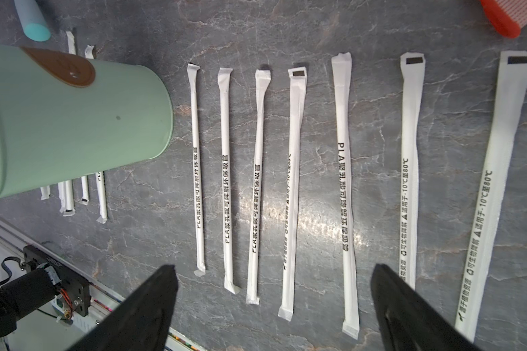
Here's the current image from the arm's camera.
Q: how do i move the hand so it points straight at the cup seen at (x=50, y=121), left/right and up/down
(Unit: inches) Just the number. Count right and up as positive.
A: [-6, +1]
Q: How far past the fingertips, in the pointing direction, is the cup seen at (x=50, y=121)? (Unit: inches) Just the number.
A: 3
